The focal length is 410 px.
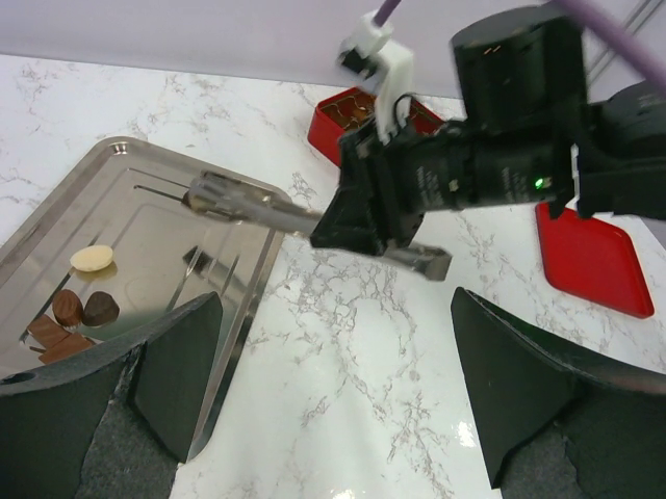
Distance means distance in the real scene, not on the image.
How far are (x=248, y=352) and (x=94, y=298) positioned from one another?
0.521 feet

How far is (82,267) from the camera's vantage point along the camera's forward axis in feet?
1.346

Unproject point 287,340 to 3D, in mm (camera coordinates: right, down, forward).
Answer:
(-55, 97, 442)

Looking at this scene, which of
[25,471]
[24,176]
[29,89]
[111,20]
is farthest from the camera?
[111,20]

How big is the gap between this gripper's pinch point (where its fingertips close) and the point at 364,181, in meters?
0.165

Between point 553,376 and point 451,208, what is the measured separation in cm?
23.1

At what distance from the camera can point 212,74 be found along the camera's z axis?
672 mm

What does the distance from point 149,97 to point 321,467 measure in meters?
0.549

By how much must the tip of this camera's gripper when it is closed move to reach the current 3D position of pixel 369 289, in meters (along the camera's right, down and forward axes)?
(0.040, 0.030, 0.361)

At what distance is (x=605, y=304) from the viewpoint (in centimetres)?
60.9

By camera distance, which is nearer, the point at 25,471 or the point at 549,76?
the point at 25,471

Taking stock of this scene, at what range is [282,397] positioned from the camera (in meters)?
0.406

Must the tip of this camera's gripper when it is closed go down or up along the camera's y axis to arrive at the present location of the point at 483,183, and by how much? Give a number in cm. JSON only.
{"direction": "up", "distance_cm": 6.4}

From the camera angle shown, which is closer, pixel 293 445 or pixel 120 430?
pixel 120 430

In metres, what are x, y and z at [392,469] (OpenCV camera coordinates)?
(0.053, 0.214, 0.396)

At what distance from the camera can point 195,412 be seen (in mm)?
123

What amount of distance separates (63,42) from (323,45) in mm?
391

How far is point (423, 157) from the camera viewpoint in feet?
0.945

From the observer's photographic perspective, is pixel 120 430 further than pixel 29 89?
No

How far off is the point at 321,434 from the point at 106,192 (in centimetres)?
37.0

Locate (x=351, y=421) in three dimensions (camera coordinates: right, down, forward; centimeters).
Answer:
(1.2, 17.3, 41.1)

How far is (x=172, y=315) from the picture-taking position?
117 mm

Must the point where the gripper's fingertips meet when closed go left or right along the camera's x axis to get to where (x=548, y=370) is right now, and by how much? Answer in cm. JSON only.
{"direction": "right", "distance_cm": 4.4}

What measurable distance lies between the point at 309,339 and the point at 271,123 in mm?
360

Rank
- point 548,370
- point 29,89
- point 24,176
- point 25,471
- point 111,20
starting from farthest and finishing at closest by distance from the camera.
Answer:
point 111,20 → point 29,89 → point 24,176 → point 548,370 → point 25,471

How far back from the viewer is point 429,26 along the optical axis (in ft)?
2.348

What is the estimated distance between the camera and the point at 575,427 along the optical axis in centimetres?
7.2
